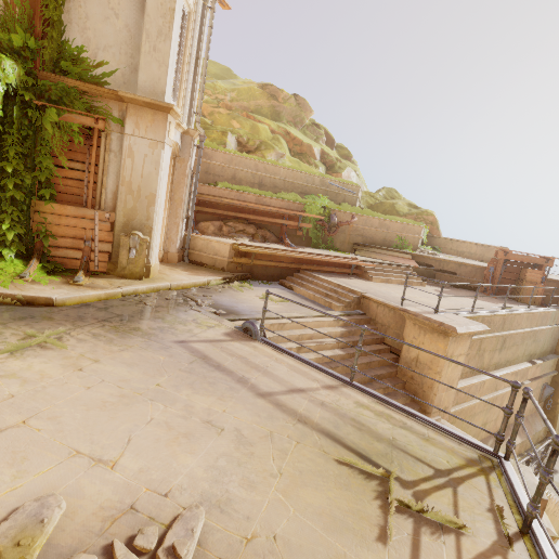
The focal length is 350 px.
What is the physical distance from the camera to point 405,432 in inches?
186

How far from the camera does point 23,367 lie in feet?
14.6

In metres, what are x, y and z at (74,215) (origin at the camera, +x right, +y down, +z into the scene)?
(-5.12, -1.62, 8.41)

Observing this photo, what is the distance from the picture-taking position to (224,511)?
2.99m

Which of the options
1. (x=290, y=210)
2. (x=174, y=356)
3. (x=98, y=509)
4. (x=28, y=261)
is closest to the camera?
(x=98, y=509)

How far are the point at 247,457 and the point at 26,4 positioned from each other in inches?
392

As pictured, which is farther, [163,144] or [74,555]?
[163,144]

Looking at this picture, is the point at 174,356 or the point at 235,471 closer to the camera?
the point at 235,471

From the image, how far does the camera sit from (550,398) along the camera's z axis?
15326mm

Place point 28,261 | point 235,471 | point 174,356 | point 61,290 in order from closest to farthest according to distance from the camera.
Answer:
point 235,471 < point 174,356 < point 61,290 < point 28,261

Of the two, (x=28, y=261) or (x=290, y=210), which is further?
(x=290, y=210)

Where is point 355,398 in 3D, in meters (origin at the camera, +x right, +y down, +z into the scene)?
(1.15, 1.79, 5.38)

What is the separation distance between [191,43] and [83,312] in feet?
29.3

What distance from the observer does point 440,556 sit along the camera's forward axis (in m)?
3.01

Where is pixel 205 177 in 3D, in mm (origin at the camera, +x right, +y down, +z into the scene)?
(-3176, -4392, 14532)

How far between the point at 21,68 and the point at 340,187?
14262mm

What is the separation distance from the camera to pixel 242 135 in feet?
63.7

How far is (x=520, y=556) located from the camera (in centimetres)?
317

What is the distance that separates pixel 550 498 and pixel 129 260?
11593mm

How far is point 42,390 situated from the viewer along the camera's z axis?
4.08 m

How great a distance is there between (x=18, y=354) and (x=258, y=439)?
3.54 m

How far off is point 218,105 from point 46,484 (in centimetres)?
2553

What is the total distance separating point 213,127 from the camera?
19073 mm
